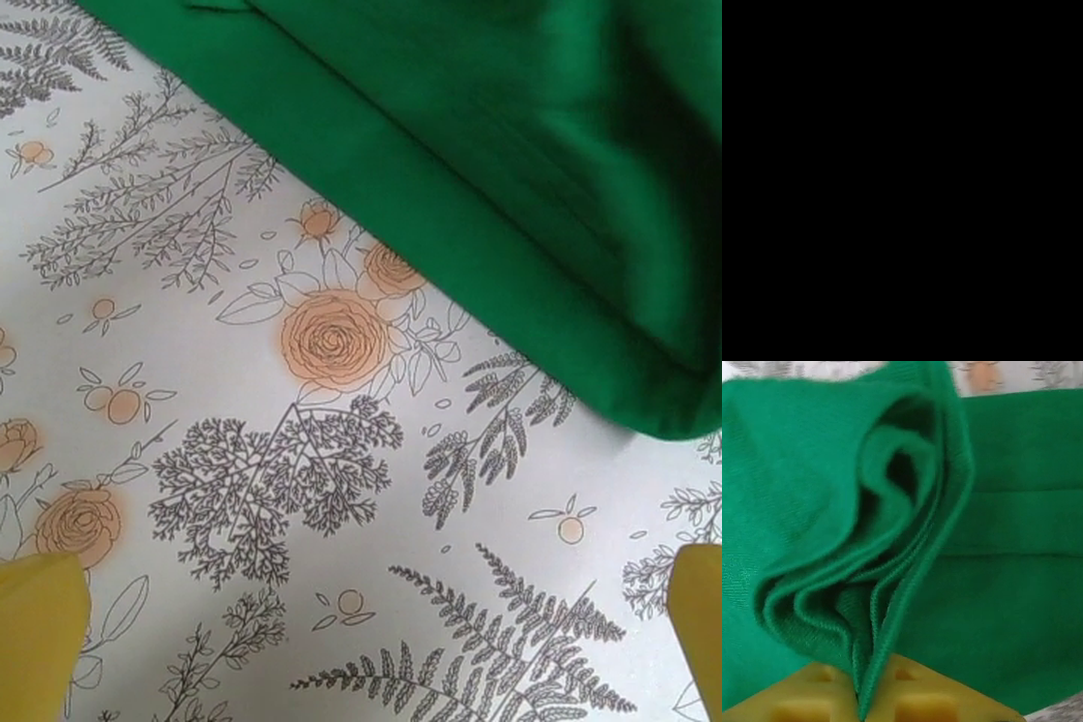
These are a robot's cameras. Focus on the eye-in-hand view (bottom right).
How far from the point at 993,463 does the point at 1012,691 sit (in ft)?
0.392

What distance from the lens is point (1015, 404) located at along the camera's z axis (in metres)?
0.200

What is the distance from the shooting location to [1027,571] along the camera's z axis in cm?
21.5

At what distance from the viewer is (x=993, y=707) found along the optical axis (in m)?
0.071

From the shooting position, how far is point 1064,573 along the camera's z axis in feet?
0.724

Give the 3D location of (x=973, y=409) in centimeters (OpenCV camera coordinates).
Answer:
(3.4, -6.3, 19.5)

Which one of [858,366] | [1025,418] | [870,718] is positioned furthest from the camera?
[1025,418]

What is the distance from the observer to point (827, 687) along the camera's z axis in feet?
0.249

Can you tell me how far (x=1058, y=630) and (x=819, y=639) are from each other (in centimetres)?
17.5

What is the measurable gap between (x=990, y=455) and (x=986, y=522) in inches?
1.29

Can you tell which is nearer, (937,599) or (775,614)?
(775,614)

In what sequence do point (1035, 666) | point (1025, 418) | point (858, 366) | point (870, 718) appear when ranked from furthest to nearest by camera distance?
point (1035, 666)
point (1025, 418)
point (858, 366)
point (870, 718)

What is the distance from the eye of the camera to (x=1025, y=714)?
0.233 meters

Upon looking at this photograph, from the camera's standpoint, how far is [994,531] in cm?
20.5

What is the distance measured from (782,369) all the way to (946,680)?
15.0 cm

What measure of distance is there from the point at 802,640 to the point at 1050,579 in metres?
0.167

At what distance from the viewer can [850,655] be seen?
8.0 centimetres

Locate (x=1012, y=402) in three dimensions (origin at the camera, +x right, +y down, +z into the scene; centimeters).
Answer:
(5.3, -6.7, 20.0)

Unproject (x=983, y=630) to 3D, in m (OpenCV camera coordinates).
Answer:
(0.040, 0.045, 0.212)

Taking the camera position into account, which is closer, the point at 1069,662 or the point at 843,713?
the point at 843,713

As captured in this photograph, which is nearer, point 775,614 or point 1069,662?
point 775,614

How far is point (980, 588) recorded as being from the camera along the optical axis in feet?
0.689
